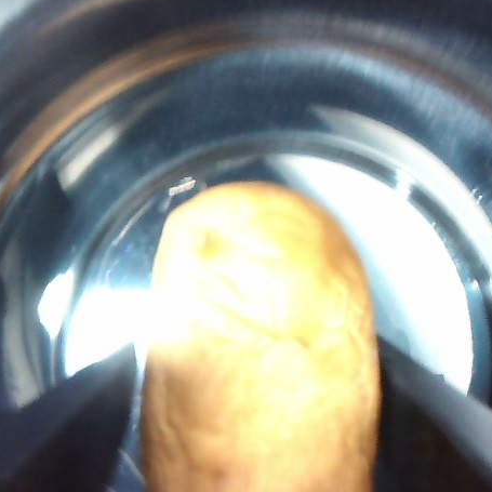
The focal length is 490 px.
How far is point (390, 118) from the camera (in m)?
0.137
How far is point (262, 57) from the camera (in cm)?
13.1
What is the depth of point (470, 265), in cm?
14.9
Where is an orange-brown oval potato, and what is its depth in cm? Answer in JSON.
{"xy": [263, 384], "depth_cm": 8.7}
